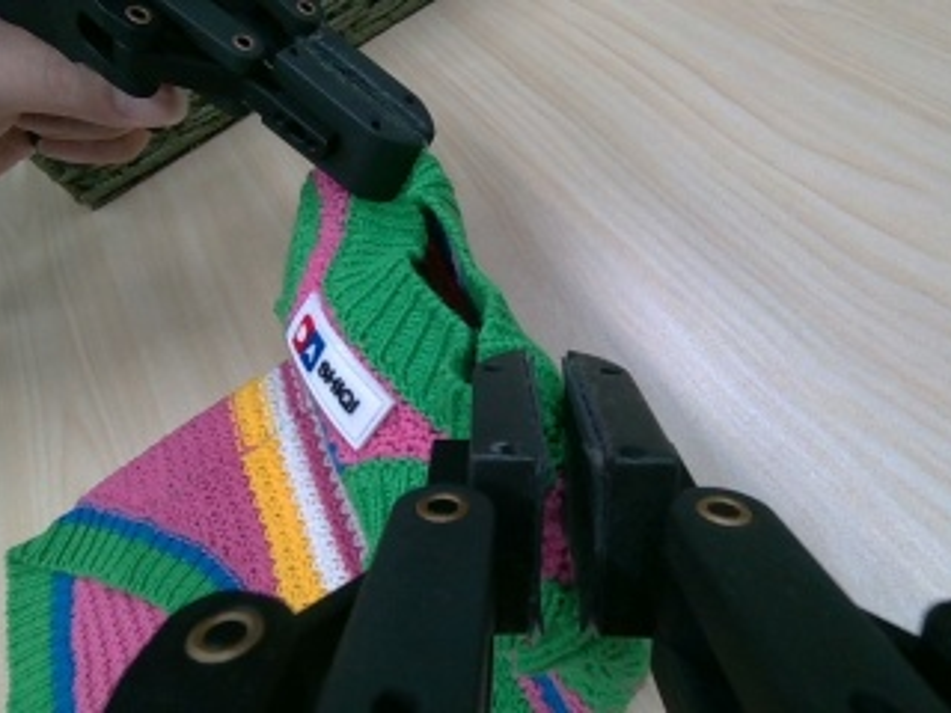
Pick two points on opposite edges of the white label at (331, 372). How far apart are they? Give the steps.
True span ≈ 1.4 cm
Edges: (308, 388), (355, 356)
Apparent span = √((355 − 308)² + (388 − 356)²) = 57 px
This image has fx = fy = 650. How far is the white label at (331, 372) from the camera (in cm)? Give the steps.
Distance from the camera = focal length × true span / apparent span = 650 × 1.4 / 57 = 16.0 cm
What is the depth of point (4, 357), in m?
0.299
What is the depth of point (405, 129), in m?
0.162
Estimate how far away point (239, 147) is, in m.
0.330
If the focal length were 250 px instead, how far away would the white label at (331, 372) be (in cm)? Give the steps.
Distance from the camera = focal length × true span / apparent span = 250 × 1.4 / 57 = 6.1 cm
